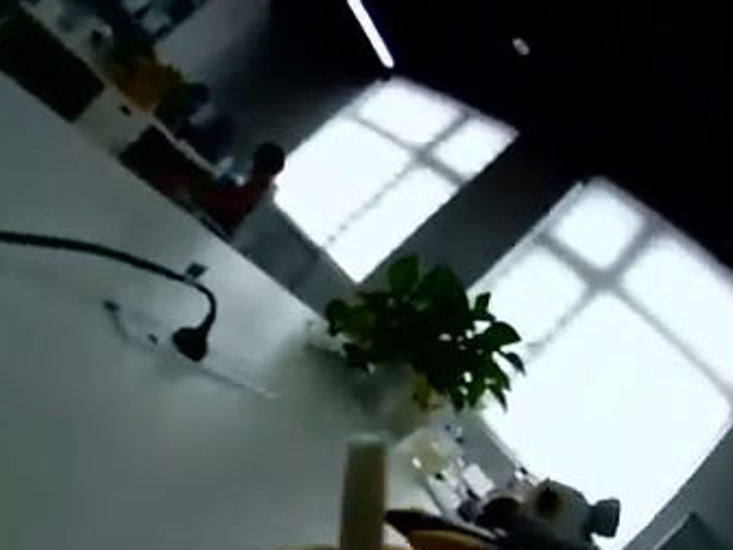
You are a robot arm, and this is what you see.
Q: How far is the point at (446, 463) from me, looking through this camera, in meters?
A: 0.874 m.
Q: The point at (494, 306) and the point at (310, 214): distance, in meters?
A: 1.798 m.
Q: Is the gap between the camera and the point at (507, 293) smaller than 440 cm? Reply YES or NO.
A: YES.
